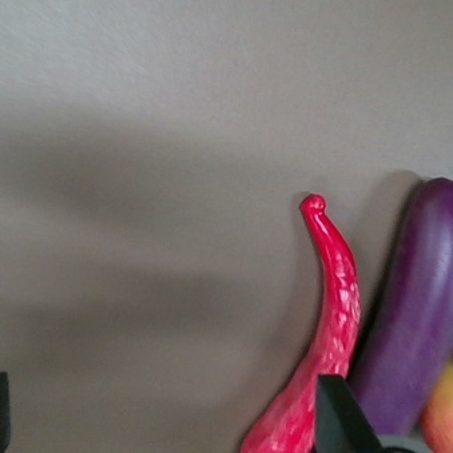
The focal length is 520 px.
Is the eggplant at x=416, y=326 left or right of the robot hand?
right
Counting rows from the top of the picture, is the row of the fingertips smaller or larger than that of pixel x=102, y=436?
smaller
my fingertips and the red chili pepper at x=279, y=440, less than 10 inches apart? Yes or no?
yes
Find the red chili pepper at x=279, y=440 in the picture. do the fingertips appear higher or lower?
higher
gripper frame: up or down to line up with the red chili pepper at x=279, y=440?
down
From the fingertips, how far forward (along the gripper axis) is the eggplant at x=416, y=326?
101 millimeters
